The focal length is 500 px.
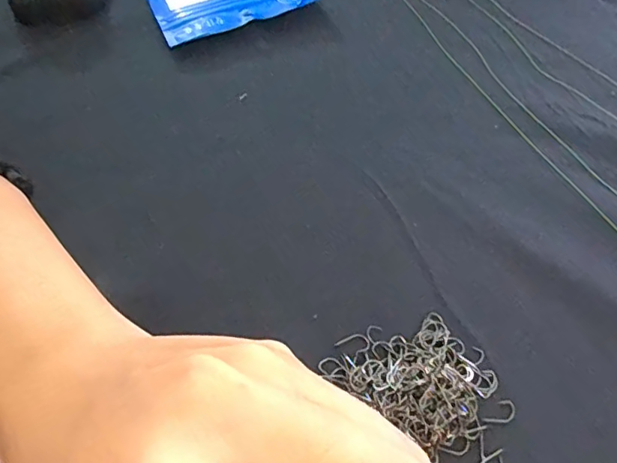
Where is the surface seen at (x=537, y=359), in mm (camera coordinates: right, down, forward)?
(93, 51, 203)

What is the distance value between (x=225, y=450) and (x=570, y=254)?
0.186 m

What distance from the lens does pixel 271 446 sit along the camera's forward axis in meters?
0.101

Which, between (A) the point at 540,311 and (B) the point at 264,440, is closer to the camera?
(B) the point at 264,440

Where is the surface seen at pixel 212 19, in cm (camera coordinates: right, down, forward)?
(-5.6, -12.5, 28.9)

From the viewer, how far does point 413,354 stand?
200mm

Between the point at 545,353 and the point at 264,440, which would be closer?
the point at 264,440

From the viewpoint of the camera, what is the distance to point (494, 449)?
18.7cm

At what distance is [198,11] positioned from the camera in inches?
11.68

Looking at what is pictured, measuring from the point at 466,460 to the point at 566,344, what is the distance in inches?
2.51

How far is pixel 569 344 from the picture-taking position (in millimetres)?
205

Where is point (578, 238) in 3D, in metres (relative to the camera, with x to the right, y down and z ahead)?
(0.125, 0.003, 0.226)

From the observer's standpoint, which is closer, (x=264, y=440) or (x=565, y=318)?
(x=264, y=440)

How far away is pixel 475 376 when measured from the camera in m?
0.198

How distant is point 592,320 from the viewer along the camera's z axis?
0.683 ft

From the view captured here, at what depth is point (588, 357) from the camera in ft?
0.662

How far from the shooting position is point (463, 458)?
0.186 meters

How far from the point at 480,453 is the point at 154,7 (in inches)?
11.71

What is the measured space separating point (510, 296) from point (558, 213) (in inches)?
2.01

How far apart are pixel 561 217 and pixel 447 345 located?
87mm

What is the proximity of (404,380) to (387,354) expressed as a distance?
0.013 meters
